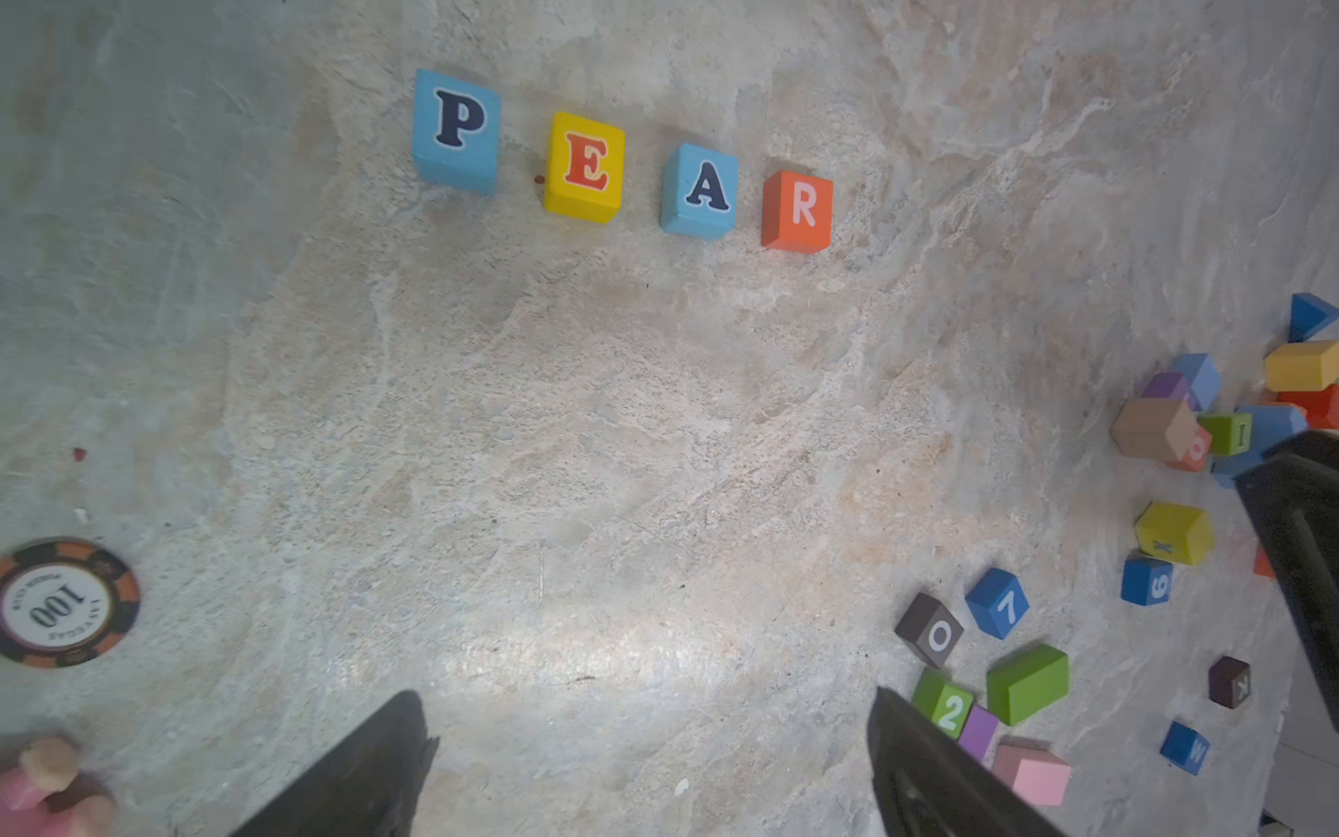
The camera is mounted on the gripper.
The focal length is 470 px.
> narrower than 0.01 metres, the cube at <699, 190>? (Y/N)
N
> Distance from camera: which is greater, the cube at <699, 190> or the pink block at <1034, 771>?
pink block
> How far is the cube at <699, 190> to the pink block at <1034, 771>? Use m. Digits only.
0.415
